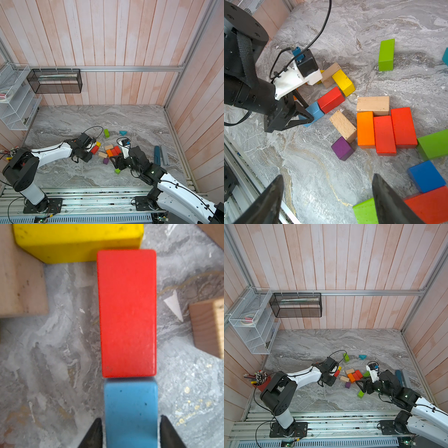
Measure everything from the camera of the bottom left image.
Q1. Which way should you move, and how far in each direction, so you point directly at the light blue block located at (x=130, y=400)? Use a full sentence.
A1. For the TCP to aim directly at the light blue block located at (x=130, y=400), the required in-plane correction is 0.0 centimeters left and 2.5 centimeters up.

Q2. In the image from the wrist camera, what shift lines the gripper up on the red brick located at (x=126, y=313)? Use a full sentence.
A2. Along its own axes, the gripper should go toward the red brick located at (x=126, y=313) by 0.2 centimeters left and 6.4 centimeters up.

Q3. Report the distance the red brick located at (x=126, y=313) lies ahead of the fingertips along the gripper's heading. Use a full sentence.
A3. The approach depth from the fingertips to the red brick located at (x=126, y=313) is about 0.8 centimeters.

